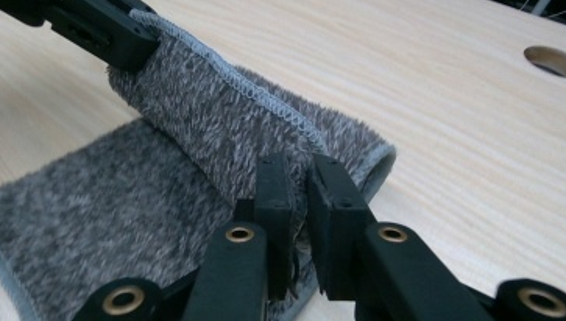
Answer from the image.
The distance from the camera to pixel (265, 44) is 28.5 cm.
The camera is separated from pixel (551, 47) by 32.2 cm.
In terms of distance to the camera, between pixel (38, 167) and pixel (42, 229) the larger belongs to pixel (38, 167).
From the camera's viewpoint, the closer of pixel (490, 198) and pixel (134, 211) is pixel (134, 211).
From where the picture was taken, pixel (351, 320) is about 14.7 cm away.
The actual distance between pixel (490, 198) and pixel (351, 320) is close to 11.3 cm.
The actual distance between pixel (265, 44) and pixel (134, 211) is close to 18.1 cm.
